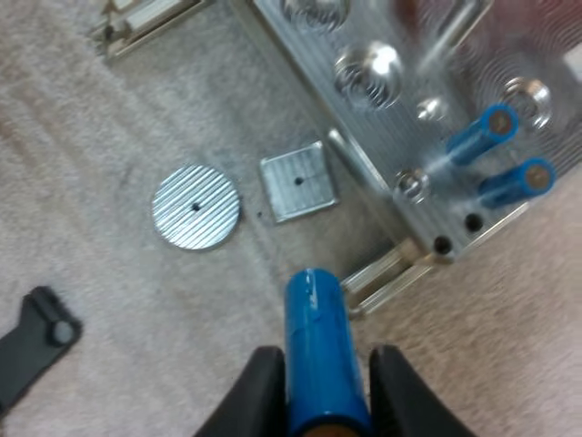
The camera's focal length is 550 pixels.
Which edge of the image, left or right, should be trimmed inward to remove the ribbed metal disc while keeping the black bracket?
Right
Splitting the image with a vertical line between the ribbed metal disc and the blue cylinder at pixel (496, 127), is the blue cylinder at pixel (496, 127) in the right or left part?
Right
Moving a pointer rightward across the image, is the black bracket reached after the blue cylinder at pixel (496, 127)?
No
